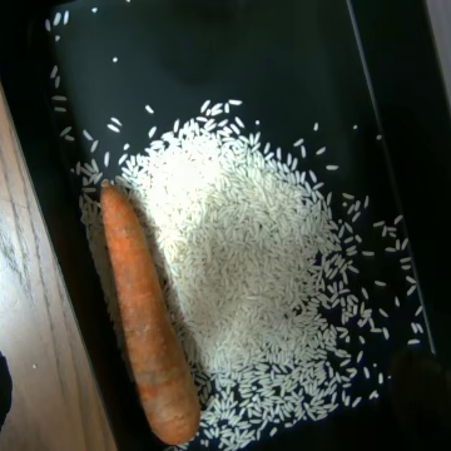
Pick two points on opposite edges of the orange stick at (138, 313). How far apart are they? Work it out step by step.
Real span: about 2.1 cm
Edge pixels: (122, 319), (165, 306)
Apparent span = sqrt((165 - 122)^2 + (319 - 306)^2) = 45 px
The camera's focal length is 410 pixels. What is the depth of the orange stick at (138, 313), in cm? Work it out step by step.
Distance = focal length * real span / apparent span = 410 * 2.1 / 45 = 19.1 cm
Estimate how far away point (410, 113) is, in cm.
19.9
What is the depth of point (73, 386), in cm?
20.9
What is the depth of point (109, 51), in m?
0.201
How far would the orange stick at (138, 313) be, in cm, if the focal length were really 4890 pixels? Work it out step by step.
Distance = focal length * real span / apparent span = 4890 * 2.1 / 45 = 228.2 cm
